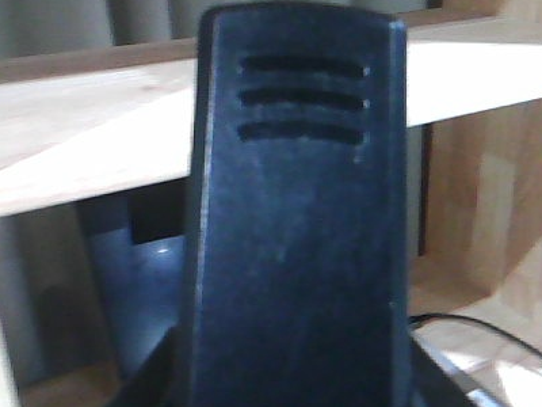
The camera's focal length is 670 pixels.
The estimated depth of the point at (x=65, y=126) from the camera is 40 cm.
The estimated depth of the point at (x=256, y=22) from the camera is 9 cm.
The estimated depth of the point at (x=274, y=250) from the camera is 9 cm.
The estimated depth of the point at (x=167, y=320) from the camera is 67 cm.
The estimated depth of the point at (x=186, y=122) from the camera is 41 cm.
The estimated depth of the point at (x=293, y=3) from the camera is 10 cm.
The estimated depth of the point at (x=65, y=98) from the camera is 46 cm.
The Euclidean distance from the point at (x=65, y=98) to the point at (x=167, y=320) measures 28 cm.
